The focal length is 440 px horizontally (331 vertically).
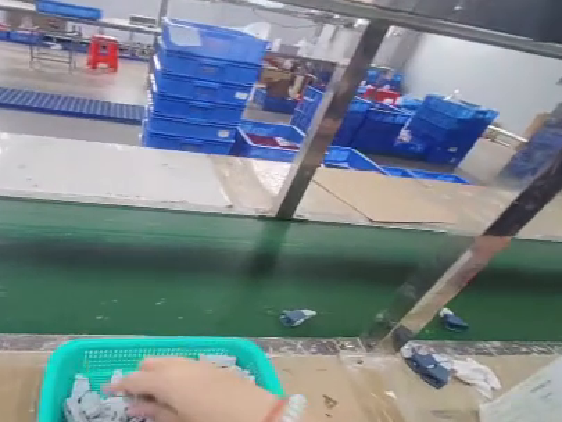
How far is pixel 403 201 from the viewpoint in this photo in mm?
1166

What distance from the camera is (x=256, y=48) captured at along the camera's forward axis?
6.217ft

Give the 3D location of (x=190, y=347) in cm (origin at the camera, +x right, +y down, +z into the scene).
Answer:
(-9.5, 19.1, 44.1)

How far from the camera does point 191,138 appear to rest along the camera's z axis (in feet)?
6.947

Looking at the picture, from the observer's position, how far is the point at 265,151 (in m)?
2.281

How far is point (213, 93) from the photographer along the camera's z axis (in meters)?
1.996

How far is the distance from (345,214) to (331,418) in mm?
687

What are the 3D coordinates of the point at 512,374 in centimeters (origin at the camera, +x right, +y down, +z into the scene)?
(30.2, 28.8, 62.2)

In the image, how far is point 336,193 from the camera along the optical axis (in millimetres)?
1213

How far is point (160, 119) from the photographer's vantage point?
211.0 cm

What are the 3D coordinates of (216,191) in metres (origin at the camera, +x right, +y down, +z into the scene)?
(-0.145, -0.059, 0.989)

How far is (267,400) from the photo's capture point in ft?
0.915

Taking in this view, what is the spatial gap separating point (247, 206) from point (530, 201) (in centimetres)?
57.4

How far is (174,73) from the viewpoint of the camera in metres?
1.919
